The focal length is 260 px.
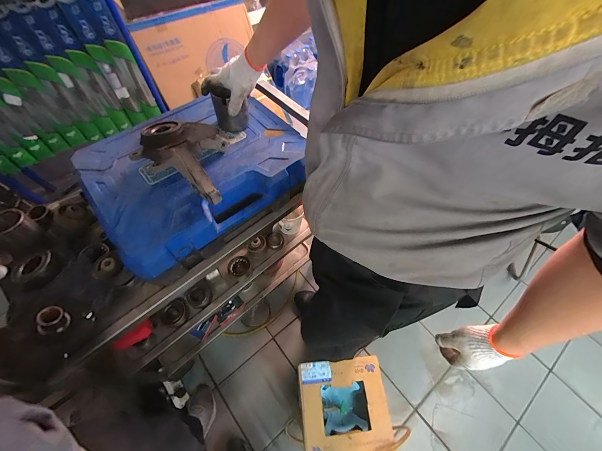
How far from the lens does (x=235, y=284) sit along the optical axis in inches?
35.13

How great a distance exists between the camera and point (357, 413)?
31.26 inches

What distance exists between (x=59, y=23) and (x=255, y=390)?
1750mm

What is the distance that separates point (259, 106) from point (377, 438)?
990mm

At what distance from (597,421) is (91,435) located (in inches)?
71.33

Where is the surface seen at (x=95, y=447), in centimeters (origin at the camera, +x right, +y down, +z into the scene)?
(-36.9, 39.9, 46.4)

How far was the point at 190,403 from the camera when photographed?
1100 millimetres

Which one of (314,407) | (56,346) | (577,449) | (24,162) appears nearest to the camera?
(56,346)

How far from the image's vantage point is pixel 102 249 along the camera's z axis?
0.65 m

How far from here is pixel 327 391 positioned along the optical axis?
83.2 cm

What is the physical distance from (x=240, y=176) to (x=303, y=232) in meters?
0.44

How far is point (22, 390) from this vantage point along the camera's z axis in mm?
492

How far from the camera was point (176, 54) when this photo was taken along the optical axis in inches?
63.27

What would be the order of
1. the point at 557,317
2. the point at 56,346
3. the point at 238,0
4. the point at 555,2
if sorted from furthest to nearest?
1. the point at 238,0
2. the point at 56,346
3. the point at 557,317
4. the point at 555,2

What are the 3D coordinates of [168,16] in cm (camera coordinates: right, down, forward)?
(-79.4, -125.8, 155.0)

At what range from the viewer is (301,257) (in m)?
1.25

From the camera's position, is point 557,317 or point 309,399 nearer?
point 557,317

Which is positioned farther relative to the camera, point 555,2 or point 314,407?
point 314,407

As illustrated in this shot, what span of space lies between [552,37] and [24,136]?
193.2cm

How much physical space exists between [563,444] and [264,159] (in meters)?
1.60

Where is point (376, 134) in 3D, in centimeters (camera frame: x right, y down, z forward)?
(5.4, -6.5, 18.4)

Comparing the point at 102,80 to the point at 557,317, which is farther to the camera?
the point at 102,80

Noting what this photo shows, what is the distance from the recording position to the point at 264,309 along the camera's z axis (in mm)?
1306
